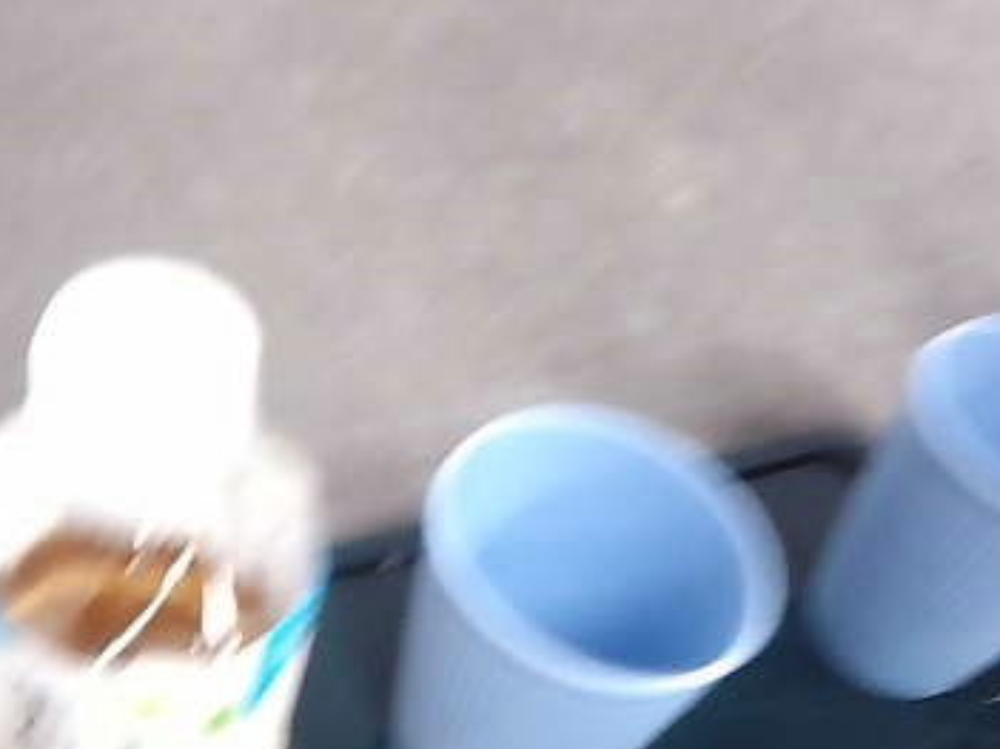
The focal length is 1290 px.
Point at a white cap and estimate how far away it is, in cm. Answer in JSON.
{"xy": [141, 397], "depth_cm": 17.7}
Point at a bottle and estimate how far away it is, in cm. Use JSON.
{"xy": [129, 542], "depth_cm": 19.2}
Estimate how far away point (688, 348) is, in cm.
53.1
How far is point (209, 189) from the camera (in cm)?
53.4
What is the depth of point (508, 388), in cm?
49.6
